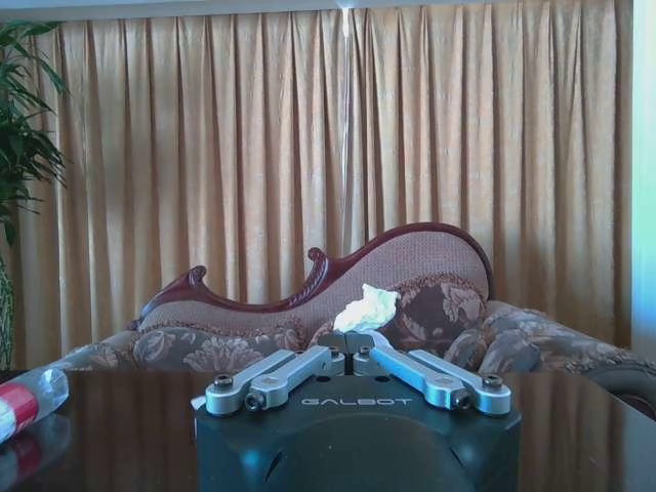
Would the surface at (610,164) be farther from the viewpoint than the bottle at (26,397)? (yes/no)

yes

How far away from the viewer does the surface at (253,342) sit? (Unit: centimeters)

The surface at (253,342) sits about 164 centimeters away.

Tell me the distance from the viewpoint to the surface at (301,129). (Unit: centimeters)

Its depth is about 238 centimeters.

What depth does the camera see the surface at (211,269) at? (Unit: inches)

That's 96 inches.

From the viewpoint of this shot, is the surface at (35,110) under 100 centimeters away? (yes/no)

no

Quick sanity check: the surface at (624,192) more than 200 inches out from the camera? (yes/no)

no

